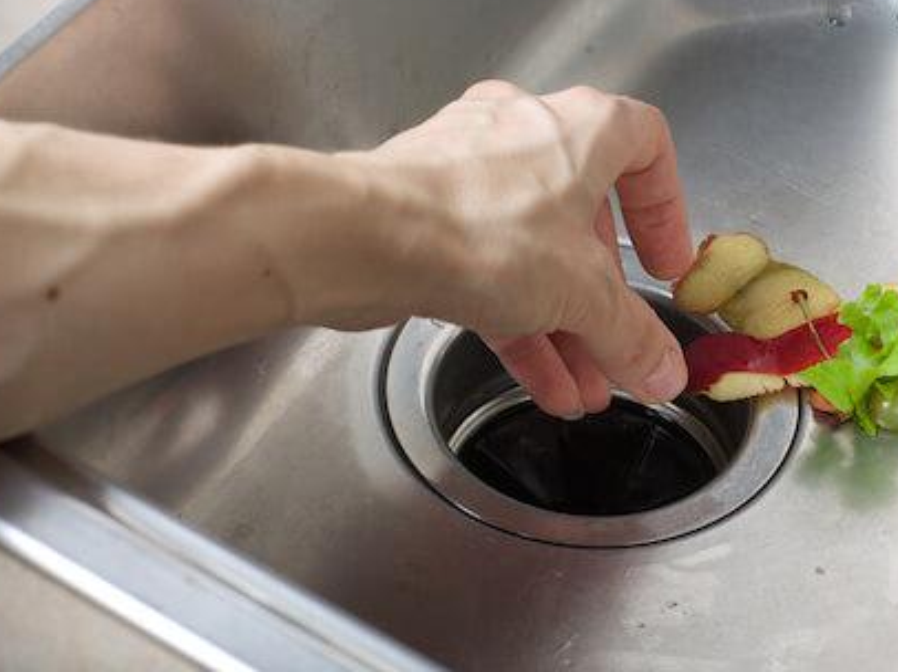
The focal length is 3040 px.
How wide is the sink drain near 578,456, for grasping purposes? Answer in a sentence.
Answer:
The true width of the sink drain near 578,456 is 11.0 centimeters.
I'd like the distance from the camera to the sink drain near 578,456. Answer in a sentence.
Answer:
From the viewpoint of this photo, the sink drain near 578,456 is 87.5 centimeters away.
